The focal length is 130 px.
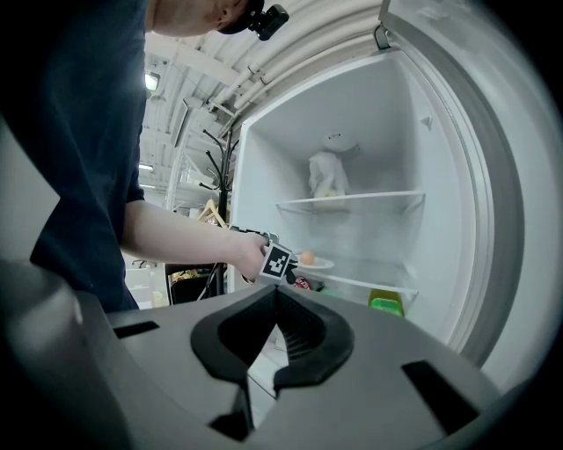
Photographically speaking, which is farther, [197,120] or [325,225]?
[197,120]

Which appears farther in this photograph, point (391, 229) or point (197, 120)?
point (197, 120)

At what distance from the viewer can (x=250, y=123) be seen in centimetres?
35.2

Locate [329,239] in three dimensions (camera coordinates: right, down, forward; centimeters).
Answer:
(22.7, 7.9, 60.5)

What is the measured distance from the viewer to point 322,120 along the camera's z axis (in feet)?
1.000

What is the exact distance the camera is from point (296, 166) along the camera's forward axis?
55.0 cm

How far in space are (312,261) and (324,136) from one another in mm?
388

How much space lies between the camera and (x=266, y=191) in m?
0.426

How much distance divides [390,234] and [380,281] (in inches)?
7.66

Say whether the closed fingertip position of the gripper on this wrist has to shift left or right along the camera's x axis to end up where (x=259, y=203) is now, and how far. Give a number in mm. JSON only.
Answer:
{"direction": "left", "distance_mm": 60}

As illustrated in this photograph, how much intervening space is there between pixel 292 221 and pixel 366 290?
0.430 meters

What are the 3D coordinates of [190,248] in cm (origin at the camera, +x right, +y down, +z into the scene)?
(-13.1, 3.7, 16.8)

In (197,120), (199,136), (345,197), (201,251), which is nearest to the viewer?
(201,251)

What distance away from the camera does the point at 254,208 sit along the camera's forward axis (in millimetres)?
394

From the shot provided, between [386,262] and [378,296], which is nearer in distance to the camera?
[378,296]

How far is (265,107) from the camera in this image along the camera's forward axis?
306 millimetres

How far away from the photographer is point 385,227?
0.453m

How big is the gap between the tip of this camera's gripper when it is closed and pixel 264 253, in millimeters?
133

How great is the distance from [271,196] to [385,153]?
451 millimetres

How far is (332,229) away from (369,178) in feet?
0.925

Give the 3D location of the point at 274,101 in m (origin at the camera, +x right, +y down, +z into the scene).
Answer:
(-0.020, -0.326, 0.284)

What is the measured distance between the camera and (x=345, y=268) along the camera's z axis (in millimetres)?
544

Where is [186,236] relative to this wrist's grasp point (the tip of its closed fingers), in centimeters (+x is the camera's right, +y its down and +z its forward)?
(-12.8, -3.3, 5.9)

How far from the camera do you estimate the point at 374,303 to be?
0.934 feet

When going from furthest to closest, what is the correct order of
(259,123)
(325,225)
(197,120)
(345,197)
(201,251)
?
(197,120), (325,225), (259,123), (345,197), (201,251)

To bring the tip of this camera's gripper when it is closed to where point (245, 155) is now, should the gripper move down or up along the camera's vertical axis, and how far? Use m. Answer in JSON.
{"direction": "up", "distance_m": 0.254}

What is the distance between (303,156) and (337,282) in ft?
1.893
